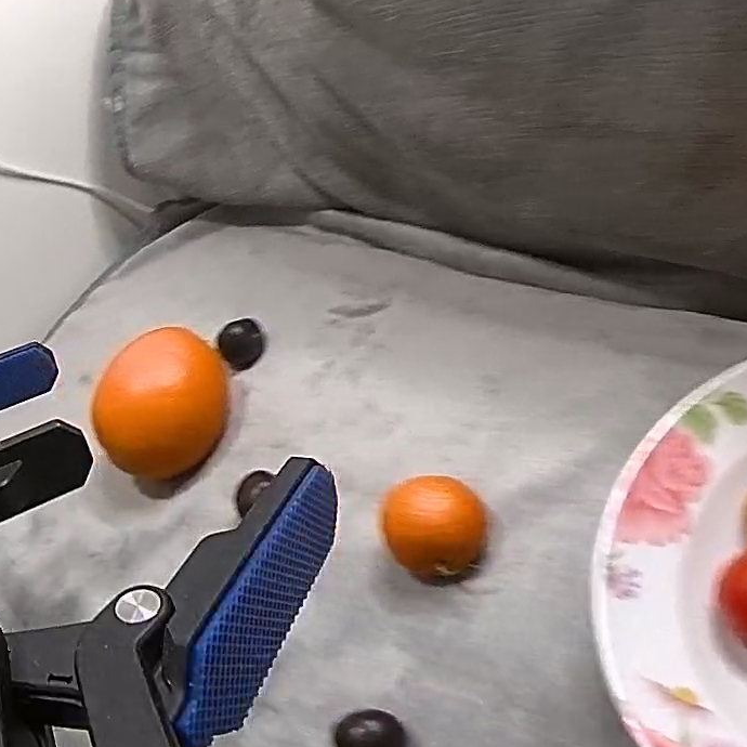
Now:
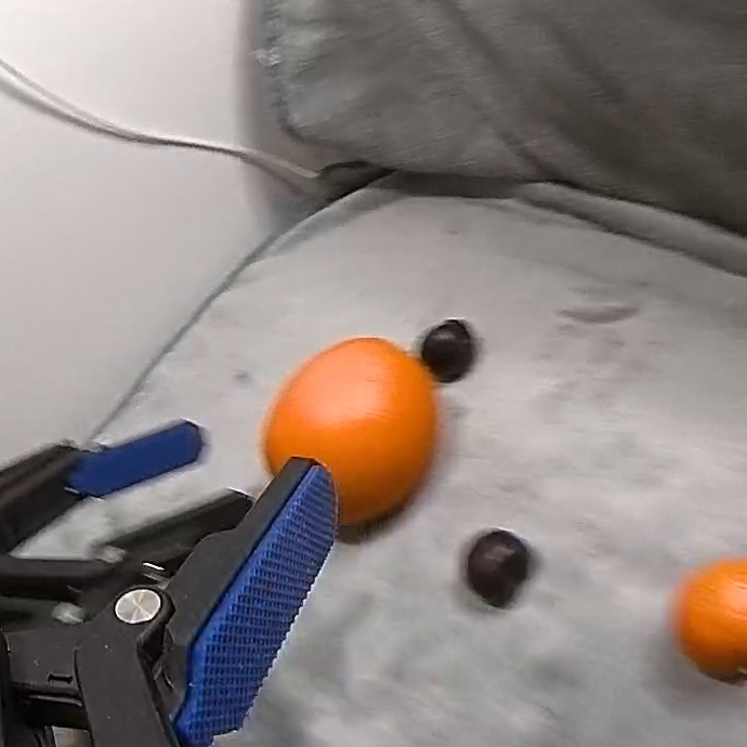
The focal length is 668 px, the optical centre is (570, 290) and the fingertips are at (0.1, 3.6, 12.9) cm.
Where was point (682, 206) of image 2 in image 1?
[432, 222]
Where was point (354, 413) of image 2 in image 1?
[160, 383]
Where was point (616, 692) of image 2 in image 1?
[349, 597]
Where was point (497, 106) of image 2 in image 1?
[289, 145]
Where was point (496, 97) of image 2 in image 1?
[288, 138]
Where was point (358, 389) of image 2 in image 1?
[164, 365]
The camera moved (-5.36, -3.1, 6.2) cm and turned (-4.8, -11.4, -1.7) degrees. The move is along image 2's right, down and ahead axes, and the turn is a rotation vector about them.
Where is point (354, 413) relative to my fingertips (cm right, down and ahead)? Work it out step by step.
Match in image 1: (160, 383)
Lens distortion: noticeable, but triangulation still works here
Without the rotation = (160, 383) rotated by (4.8, 11.4, 1.7) degrees = (326, 311)
Shift in y = 311 - 413 = -102 px
Pixels from centre = 311 - 290 = 21 px
Depth = (focal length * move down - pixels from centre * move ahead) / shift = (668 * (-3.1) - 21 * 6.2) / (-102) = (-2070.8 - 130.2) / (-102) = -2201 / (-102) = 21.6 cm
Right of the camera ≈ -7.3 cm
Down from the camera ≈ 4.2 cm
Offset = (right, down, depth) - fingertips = (-7.3, 4.2, 21.6) - (0.1, 3.6, 12.9) = (-7.4, 0.6, 8.7) cm
Would closing now pinch that exact spot? no
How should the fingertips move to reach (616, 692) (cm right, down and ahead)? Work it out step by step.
Match in image 1: (349, 597)
Lens distortion: too large to triangulate
Estimated depth ≈ 17.7 cm
Right of the camera ≈ 1.4 cm
Down from the camera ≈ 12.3 cm
Offset = (right, down, depth) - fingertips = (1.4, 12.3, 17.7) - (0.1, 3.6, 12.9) = (1.3, 8.7, 4.8) cm
Would closing now pinch that exact spot? no
